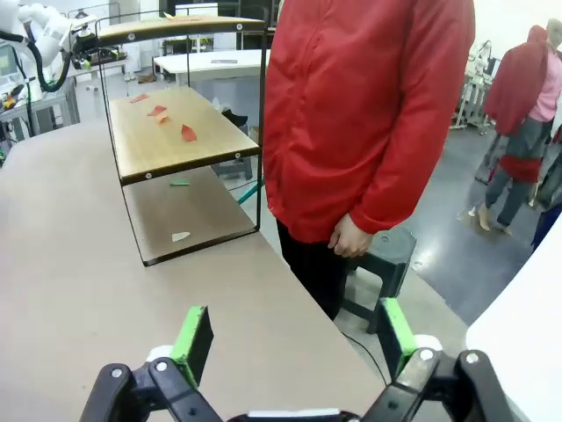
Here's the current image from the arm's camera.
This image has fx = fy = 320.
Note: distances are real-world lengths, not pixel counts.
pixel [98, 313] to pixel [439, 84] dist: 0.618m.
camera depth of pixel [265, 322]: 0.414m.
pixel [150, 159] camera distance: 0.409m.
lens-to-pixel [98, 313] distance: 0.388m.
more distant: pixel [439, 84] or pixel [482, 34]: Pixel [482, 34].
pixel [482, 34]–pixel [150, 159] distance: 5.853m.
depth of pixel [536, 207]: 2.501m.
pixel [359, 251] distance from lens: 0.641m.
